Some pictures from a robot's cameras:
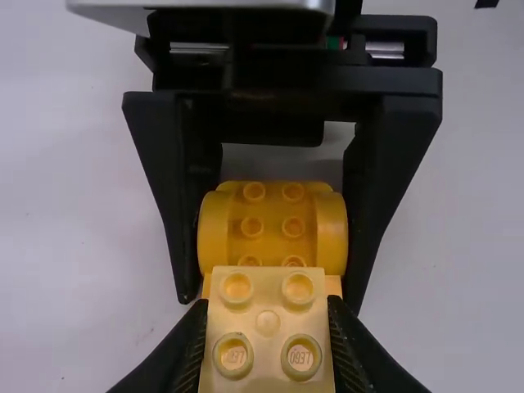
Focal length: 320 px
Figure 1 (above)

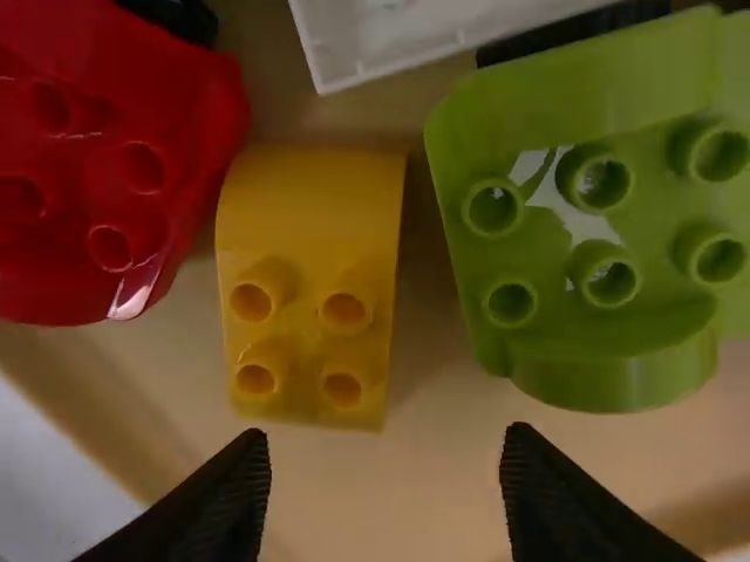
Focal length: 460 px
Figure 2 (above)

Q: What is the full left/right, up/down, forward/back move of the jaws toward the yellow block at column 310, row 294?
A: Left by 1.4 centimetres, up by 3.5 centimetres, forward by 0.3 centimetres
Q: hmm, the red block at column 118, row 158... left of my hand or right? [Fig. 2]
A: Left
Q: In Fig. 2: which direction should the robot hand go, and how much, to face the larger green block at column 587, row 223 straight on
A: Right by 3.2 centimetres, up by 4.9 centimetres
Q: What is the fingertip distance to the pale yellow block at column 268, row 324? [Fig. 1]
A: ~0.9 centimetres
